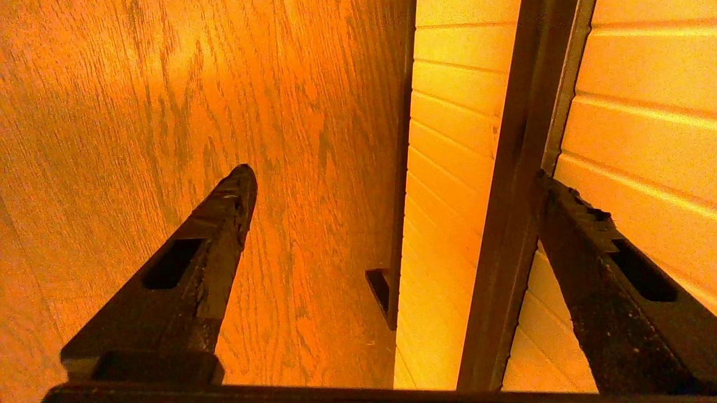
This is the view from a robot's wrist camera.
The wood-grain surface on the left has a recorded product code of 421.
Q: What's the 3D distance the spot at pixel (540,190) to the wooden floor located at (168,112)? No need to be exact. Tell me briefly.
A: Somewhere around 13 inches.
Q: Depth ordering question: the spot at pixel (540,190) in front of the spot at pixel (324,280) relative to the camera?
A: yes
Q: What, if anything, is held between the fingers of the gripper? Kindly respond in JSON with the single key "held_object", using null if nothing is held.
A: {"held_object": null}
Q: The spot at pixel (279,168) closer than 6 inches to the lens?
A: no
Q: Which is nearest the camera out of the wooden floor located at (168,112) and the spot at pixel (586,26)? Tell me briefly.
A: The spot at pixel (586,26).
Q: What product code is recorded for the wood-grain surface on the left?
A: 421
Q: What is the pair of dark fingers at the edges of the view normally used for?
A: Grasping and holding objects.
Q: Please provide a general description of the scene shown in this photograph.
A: The view shows two dark gripper fingers spread apart in front of a wood-grain surface on the left and pale, grooved panels on the right. A dark strip runs between sections of the panelling, and a small dark piece projects beside the wood-grain surface. The whole scene has a strong orange and yellow tint.
